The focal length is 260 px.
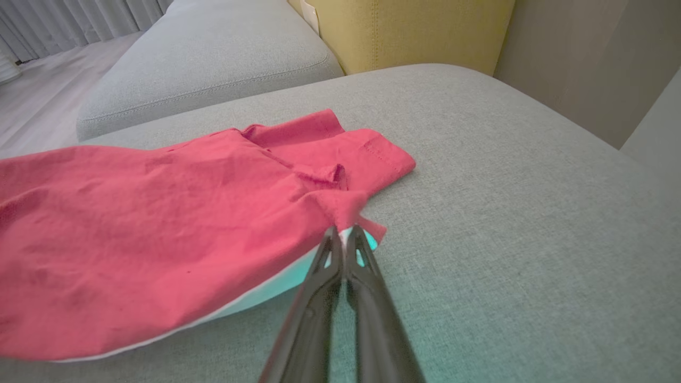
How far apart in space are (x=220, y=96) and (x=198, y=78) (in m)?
0.054

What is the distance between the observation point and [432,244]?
0.165 metres

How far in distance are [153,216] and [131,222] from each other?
1.2cm

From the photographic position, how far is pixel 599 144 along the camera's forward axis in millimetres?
227

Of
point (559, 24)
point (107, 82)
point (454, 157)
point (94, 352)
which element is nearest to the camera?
point (94, 352)

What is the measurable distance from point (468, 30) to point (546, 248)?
0.487 m

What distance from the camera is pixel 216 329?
140mm

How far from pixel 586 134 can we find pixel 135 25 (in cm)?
396.2

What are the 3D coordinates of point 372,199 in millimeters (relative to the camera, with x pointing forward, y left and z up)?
(191, -23, 10)

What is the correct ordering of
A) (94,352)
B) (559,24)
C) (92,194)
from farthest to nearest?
1. (559,24)
2. (92,194)
3. (94,352)

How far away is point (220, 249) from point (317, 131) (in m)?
0.133

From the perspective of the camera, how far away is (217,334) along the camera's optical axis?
0.138 meters

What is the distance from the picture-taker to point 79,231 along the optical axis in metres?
0.141

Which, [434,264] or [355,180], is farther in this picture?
[355,180]

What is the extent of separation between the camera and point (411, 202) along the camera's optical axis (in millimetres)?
187

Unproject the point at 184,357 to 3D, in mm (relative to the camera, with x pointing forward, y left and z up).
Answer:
(132, 80, -74)

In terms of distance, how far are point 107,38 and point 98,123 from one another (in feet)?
11.370

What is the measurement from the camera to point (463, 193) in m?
0.191

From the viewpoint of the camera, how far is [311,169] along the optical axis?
0.191 metres

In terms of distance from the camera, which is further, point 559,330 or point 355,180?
point 355,180

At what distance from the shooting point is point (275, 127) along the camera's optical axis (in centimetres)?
22.3

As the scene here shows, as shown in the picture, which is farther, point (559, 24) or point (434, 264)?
point (559, 24)

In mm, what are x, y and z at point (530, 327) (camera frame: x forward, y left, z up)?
(133, -98, -60)
